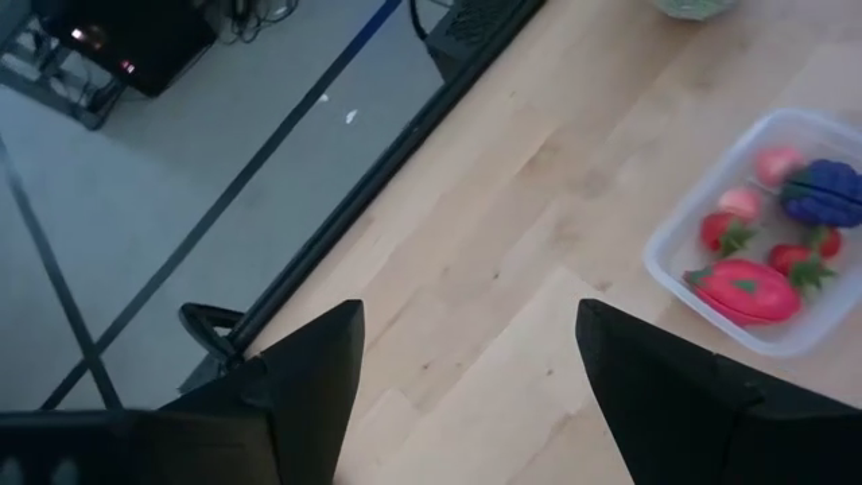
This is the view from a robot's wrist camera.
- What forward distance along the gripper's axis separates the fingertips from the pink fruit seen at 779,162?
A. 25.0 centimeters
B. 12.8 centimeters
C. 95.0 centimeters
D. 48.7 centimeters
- A
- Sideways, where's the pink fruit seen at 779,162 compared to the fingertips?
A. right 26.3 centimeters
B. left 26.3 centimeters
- A
